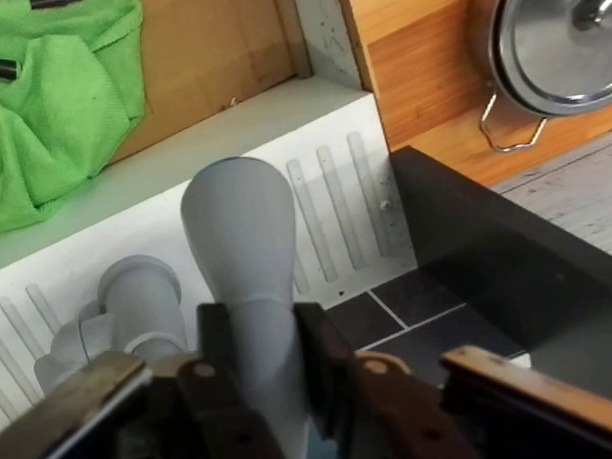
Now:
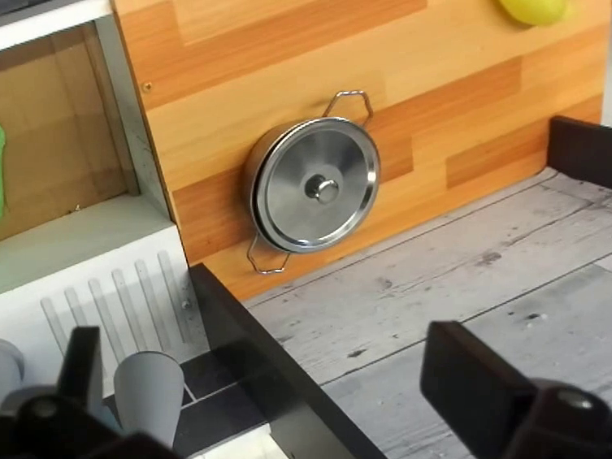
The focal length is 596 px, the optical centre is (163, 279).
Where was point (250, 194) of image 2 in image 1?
[488, 34]
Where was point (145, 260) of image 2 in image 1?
[330, 146]
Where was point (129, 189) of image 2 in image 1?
[298, 71]
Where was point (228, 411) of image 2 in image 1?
[459, 341]
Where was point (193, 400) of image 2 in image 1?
[403, 328]
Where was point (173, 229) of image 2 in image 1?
[368, 100]
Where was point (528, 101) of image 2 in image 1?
out of view
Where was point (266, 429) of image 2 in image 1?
[525, 361]
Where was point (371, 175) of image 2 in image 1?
out of view
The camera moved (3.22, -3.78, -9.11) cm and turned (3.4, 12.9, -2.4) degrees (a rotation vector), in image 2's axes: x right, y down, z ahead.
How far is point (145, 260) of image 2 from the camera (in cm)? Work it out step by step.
Match in image 1: (330, 146)
Lens distortion: small
With the camera's turn undone = (330, 146) rotated by (-3.4, -12.9, 2.4) degrees = (195, 191)
Shift in y = 191 − 260 = -69 px
Pixels from centre = 191 − 279 = -88 px
Depth = (focal length × move down − pixels from centre × move ahead) / shift = (596 × (-3.78) − (-88) × (-9.11)) / (-69) = (-2252.88 − 801.68) / (-69) = -3054.56 / (-69) = 44.3 cm
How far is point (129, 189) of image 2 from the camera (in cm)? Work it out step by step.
Match in image 1: (298, 71)
Lens distortion: small
With the camera's turn undone = (298, 71) rotated by (-3.4, -12.9, 2.4) degrees = (168, 118)
Shift in y = 118 − 189 = -71 px
Pixels from centre = 118 − 279 = -161 px
Depth = (focal length × move down − pixels from centre × move ahead) / shift = (596 × (-3.78) − (-161) × (-9.11)) / (-71) = (-2252.88 − 1466.71) / (-71) = -3719.59 / (-71) = 52.4 cm
